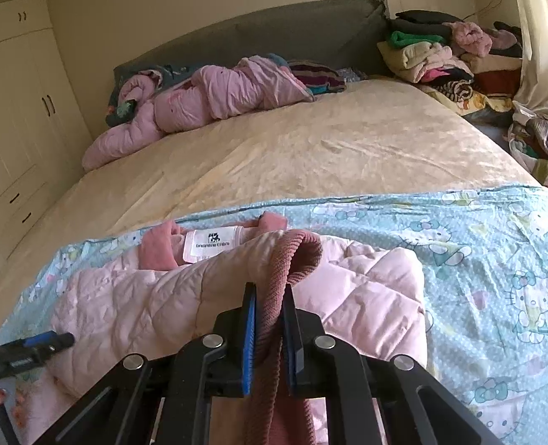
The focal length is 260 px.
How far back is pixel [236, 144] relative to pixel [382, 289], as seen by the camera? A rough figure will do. roughly 592 mm
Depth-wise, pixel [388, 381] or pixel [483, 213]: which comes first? pixel [388, 381]
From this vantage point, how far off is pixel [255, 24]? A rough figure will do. roughly 1383 mm
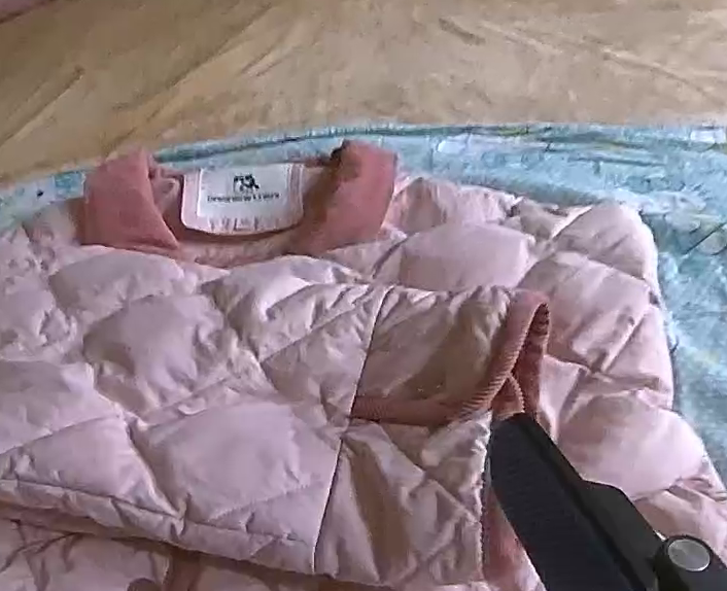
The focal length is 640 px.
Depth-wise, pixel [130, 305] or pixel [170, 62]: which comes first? pixel [130, 305]
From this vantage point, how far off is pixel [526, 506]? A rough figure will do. roughly 102 mm
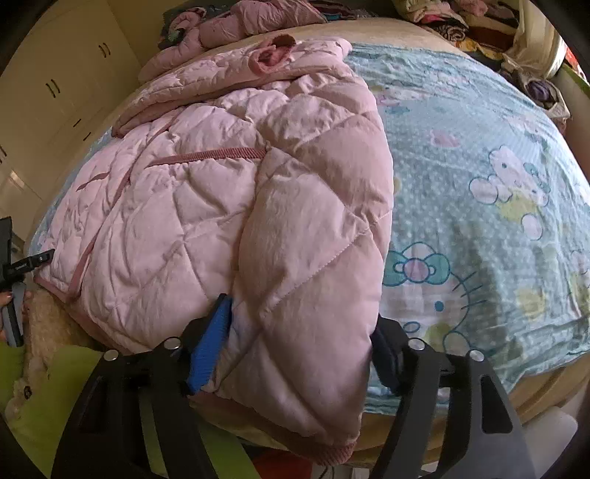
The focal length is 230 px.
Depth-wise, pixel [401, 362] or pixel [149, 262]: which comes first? pixel [401, 362]
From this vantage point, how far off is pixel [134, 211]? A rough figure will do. roughly 157 mm
